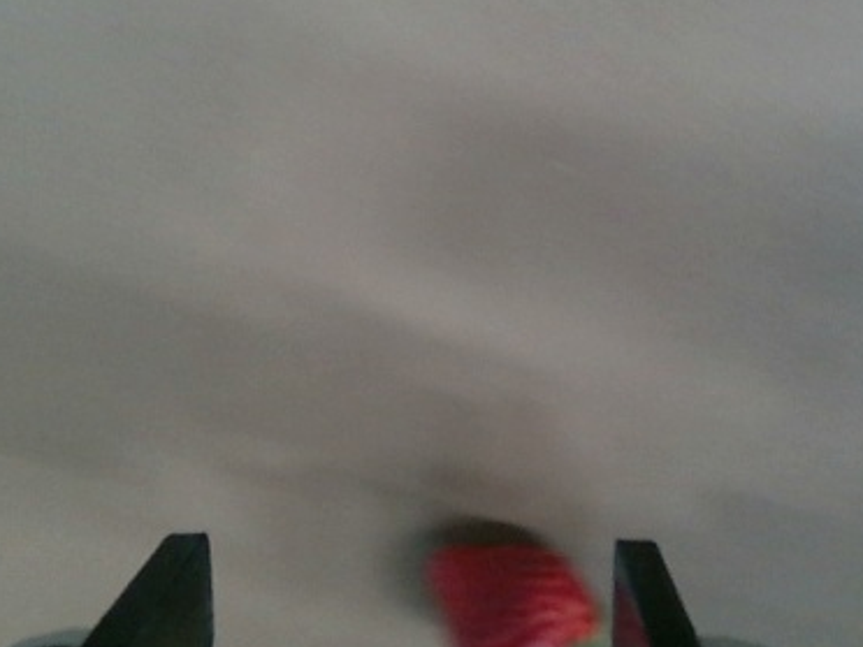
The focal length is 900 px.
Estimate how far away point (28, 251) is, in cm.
17.9
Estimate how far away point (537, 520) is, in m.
0.193
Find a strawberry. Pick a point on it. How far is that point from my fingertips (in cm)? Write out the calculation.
Where the fingertips would meet: pixel (417, 576), depth ≈ 16.4 cm
Strawberry: pixel (520, 615), depth ≈ 17.7 cm
Forward = object depth - fingertip depth = 17.7 - 16.4 = 1.3 cm
Right of the fingertips ≈ 1.9 cm
Down from the fingertips ≈ 1.3 cm
Straight-line distance = sqrt(forward^2 + right^2 + down^2) = sqrt(1.3^2 + 1.9^2 + 1.3^2) = 2.6 cm
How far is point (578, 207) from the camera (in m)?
0.172
